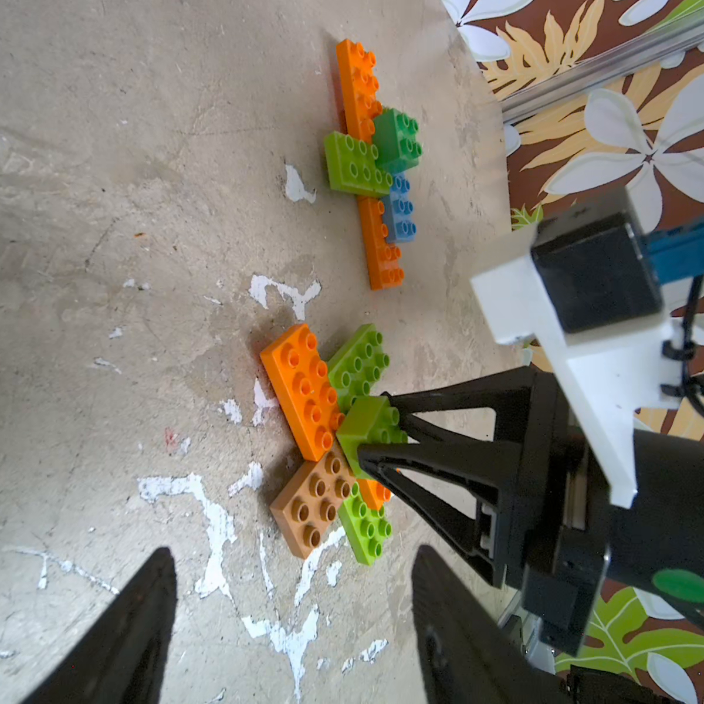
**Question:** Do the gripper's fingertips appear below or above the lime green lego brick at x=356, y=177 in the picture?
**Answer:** Below.

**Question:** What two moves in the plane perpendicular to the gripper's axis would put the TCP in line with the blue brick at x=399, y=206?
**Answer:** Right: 77 mm; up: 41 mm.

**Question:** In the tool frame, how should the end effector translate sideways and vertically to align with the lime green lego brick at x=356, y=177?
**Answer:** Right: 38 mm; up: 64 mm.

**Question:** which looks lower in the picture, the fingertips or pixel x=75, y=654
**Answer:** Pixel x=75, y=654.

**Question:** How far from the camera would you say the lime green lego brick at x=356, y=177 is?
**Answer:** 254 mm.

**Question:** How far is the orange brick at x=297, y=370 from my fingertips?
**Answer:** 116 mm.

